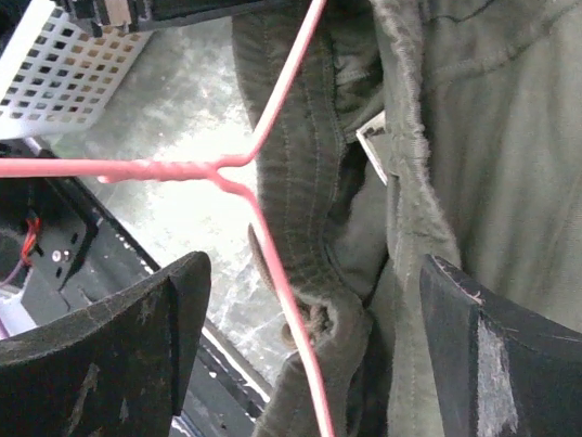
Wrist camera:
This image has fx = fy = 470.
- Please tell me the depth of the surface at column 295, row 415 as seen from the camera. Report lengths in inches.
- 8.5 in
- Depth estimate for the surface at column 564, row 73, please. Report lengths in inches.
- 6.8 in
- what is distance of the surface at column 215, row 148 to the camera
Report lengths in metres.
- 0.340 m
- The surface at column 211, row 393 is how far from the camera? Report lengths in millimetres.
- 328 mm
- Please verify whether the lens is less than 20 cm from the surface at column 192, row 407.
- No
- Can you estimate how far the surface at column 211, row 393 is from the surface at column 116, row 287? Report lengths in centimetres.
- 12.2 cm
